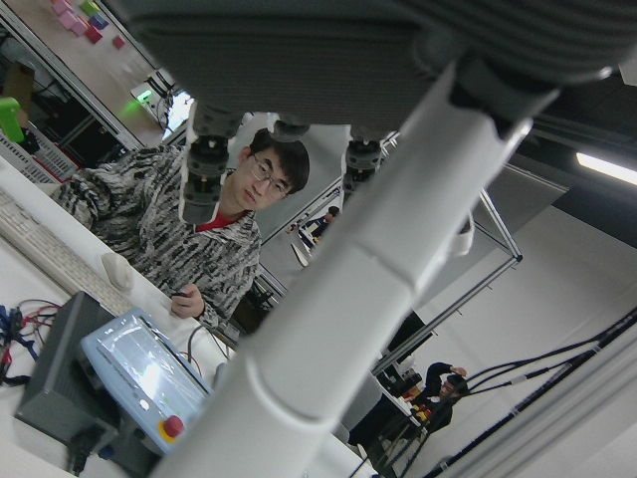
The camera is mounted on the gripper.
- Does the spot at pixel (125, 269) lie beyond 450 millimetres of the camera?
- Yes.
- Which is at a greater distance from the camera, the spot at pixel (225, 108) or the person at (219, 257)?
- The person at (219, 257).
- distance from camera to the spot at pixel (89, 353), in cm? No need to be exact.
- Approximately 64 centimetres.
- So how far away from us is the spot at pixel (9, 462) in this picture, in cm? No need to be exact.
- Approximately 44 centimetres.
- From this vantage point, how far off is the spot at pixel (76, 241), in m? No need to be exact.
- Approximately 1.01 metres.
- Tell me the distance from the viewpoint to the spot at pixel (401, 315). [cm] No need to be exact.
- Approximately 9 centimetres.
